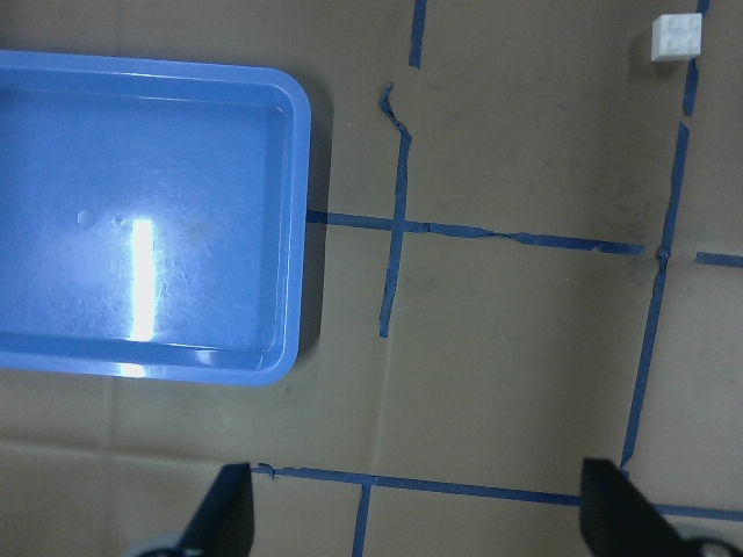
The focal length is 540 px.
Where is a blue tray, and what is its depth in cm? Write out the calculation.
Location: (153, 176)
Edge pixels: (138, 376), (157, 61)
Size in the image = sqrt((157 - 138)^2 + (376 - 61)^2) = 316 px
True size: about 26.2 cm
Distance from the camera = focal length * true size / size in the image = 540 * 26.2 / 316 = 44.8 cm
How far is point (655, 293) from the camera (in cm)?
48.0
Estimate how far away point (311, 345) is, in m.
0.49
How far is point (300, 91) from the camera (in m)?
0.43
